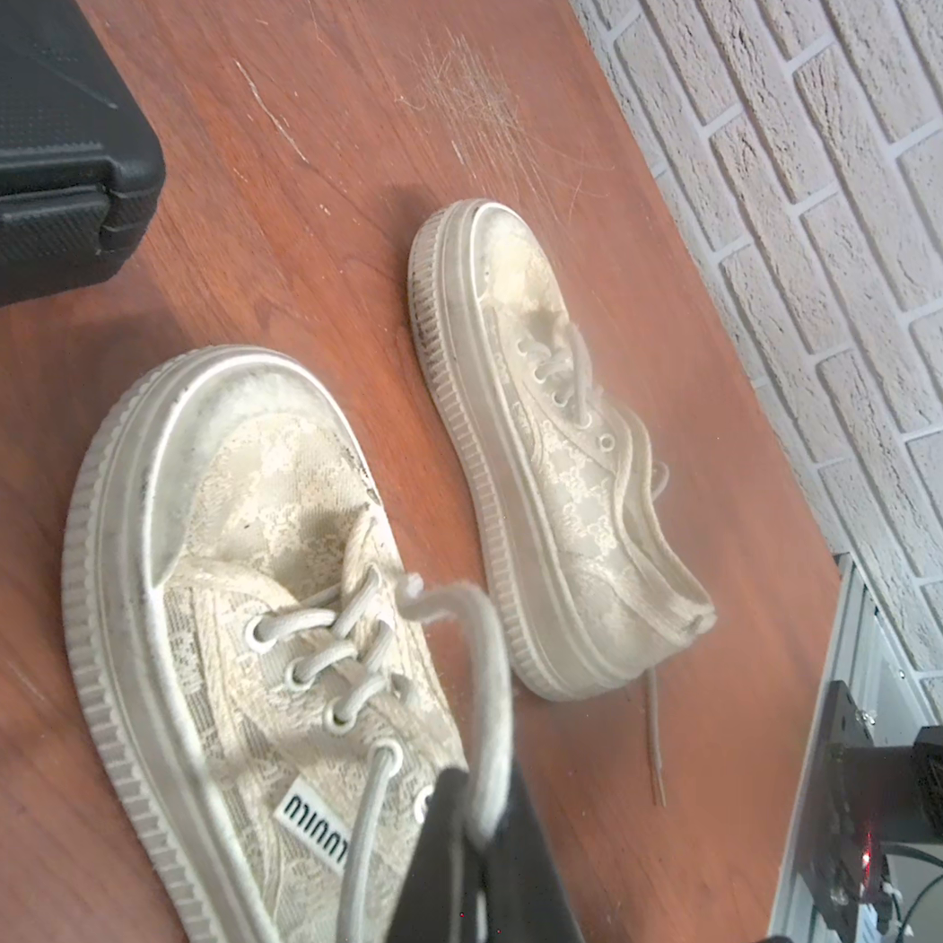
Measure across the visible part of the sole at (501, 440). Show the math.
Actual size ≈ 23.5 cm
Opposite edges: (437, 212), (574, 699)
Apparent size = √((574 − 437)² + (699 − 212)²) = 506 px
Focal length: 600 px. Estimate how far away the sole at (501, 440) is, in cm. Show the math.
Depth = focal length × actual size / apparent size = 600 × 23.5 / 506 = 27.9 cm
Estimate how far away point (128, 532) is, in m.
0.157
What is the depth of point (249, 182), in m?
0.275
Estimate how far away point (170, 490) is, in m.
0.163
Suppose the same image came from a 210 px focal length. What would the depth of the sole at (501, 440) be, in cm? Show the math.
Depth = focal length × actual size / apparent size = 210 × 23.5 / 506 = 9.8 cm
